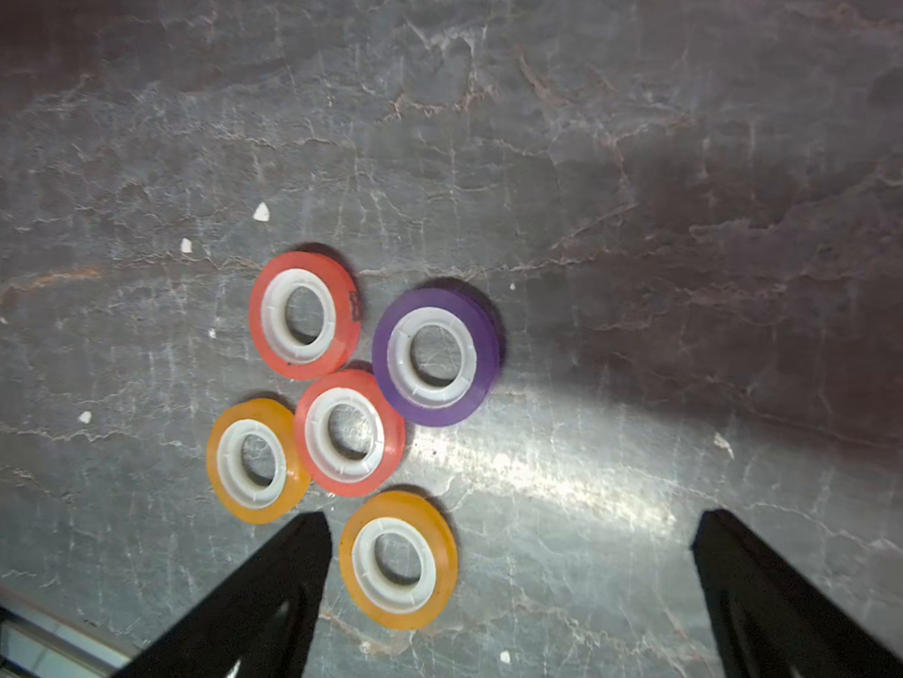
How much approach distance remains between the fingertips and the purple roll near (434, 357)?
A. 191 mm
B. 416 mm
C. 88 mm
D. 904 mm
C
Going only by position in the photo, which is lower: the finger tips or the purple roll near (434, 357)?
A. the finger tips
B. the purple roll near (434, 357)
A
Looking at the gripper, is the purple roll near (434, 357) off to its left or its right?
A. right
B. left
B
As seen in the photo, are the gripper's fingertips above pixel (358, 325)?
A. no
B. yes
A
